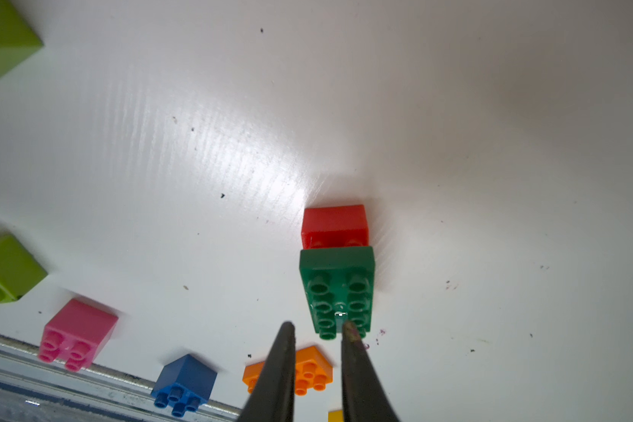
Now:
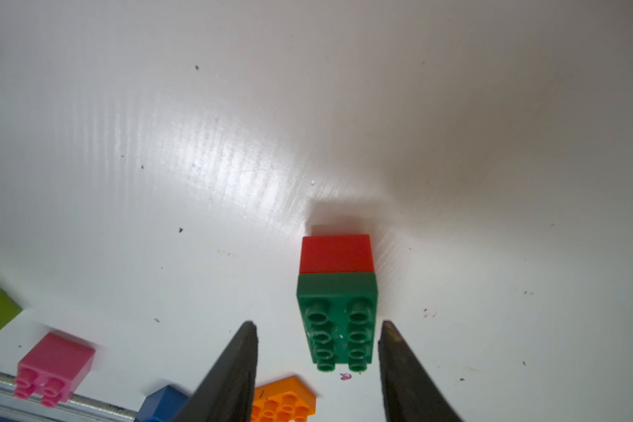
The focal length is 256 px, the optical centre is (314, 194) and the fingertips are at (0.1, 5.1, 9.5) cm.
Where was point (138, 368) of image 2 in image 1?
[159, 336]
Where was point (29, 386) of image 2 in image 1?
[55, 349]
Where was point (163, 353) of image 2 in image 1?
[186, 321]
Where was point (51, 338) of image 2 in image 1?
[75, 304]
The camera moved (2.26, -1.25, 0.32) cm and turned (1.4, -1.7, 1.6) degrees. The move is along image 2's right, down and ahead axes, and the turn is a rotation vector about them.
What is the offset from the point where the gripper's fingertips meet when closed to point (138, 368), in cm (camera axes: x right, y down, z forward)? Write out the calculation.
Match in image 1: (159, 336)
Lens distortion: small
With the camera's turn undone = (159, 336) rotated by (-1.4, 1.7, -1.6) degrees = (171, 346)
Disparity in x = 171 − 138 = 33 px
Pixels from centre = 171 − 314 = -143 px
Depth = (focal length × move right − pixels from centre × move ahead) / disparity = (256 × 2.26 − (-143) × 0.32) / 33 = (578.56 − (-45.76)) / 33 = 624.32 / 33 = 18.9 cm
Right of the camera ≈ -13.1 cm
Down from the camera ≈ 12.0 cm
Offset = (right, down, depth) − fingertips = (-13.1, 12.0, 18.9) − (0.1, 5.1, 9.5) = (-13.2, 6.9, 9.4) cm
If I closed now, would that point be between the fingertips? no
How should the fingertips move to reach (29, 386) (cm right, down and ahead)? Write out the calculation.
Match in image 1: (55, 349)
Lens distortion: small
With the camera's turn undone = (55, 349) rotated by (-1.4, 1.7, -1.6) degrees = (71, 360)
Disparity in x = 71 − 29 = 42 px
Pixels from centre = 71 − 314 = -243 px
Depth = (focal length × move right − pixels from centre × move ahead) / disparity = (256 × 2.26 − (-243) × 0.32) / 42 = (578.56 − (-77.76)) / 42 = 656.32 / 42 = 15.6 cm
Right of the camera ≈ -17.4 cm
Down from the camera ≈ 10.9 cm
Offset = (right, down, depth) − fingertips = (-17.4, 10.9, 15.6) − (0.1, 5.1, 9.5) = (-17.5, 5.8, 6.1) cm
If I closed now, would that point be between the fingertips? no
